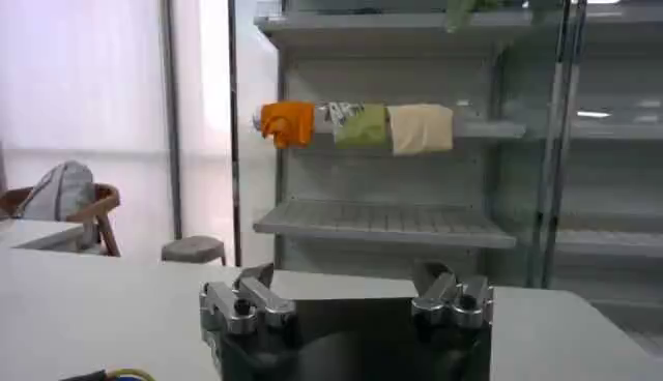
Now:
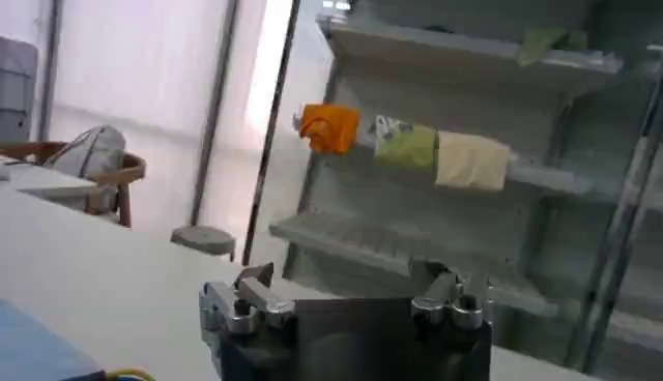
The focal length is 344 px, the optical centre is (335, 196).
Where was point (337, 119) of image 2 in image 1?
[293, 114]
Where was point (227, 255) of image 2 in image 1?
[218, 259]
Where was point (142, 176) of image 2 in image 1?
[118, 203]
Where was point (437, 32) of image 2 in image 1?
[367, 15]
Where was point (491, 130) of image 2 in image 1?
[436, 93]
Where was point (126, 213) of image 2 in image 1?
[112, 242]
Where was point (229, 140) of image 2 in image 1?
[195, 150]
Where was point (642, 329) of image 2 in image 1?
[587, 240]
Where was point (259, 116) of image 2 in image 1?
[219, 120]
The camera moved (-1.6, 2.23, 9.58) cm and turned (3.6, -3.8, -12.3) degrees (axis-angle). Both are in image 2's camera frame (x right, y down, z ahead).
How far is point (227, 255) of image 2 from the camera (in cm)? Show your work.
Match in image 1: (218, 259)
Lens distortion: small
With the camera's turn undone = (218, 259) rotated by (-3.6, 3.8, 12.3) degrees = (229, 256)
Shift in x = 229 − 227 = 2 px, too small to triangulate
Depth by eye ≈ 173.5 cm
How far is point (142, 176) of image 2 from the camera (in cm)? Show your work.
Match in image 1: (118, 203)
Lens distortion: small
With the camera's turn undone = (118, 203) rotated by (-3.6, 3.8, 12.3) degrees = (150, 182)
Shift in x = 150 − 142 = 8 px, too small to triangulate
Depth by eye ≈ 163.7 cm
